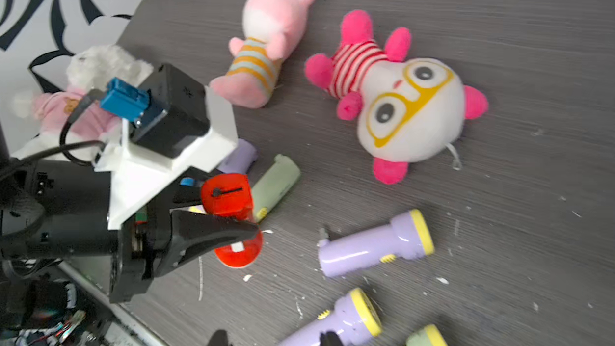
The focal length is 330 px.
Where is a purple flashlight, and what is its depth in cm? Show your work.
Pixel: (375, 248)
Edge pixels: (320, 266), (429, 229)
Size in the image = √((429 - 320)² + (266 - 229)²) = 115 px
Physical size ≈ 11.9 cm
Distance from the camera = focal length × physical size / size in the image = 330 × 11.9 / 115 = 34.1 cm
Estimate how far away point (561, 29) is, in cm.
39.1
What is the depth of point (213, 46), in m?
0.598
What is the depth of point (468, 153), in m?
0.379
